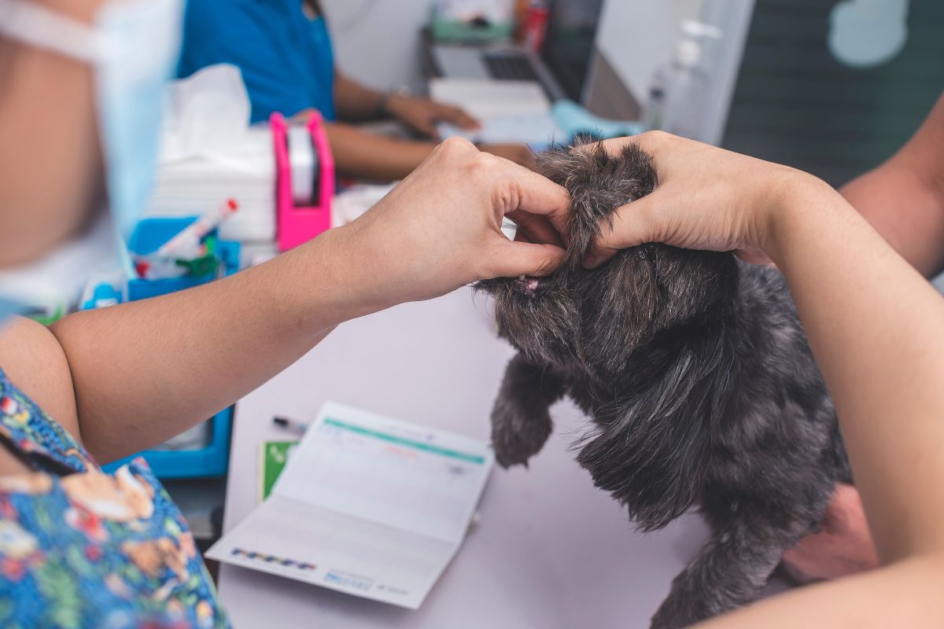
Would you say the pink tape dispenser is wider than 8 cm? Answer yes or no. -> No.
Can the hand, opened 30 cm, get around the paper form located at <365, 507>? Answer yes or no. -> Yes.
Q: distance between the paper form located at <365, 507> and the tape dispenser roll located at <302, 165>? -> About 34.6 cm apart.
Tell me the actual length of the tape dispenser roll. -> I'd say 7.2 cm.
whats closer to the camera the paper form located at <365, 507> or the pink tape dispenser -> Going with the paper form.
